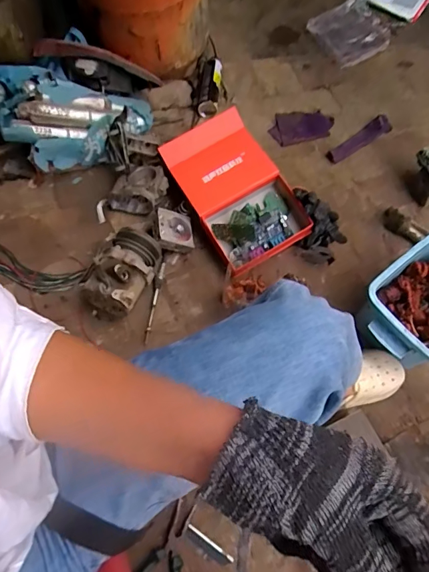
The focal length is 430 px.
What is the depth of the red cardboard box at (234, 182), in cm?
96.9
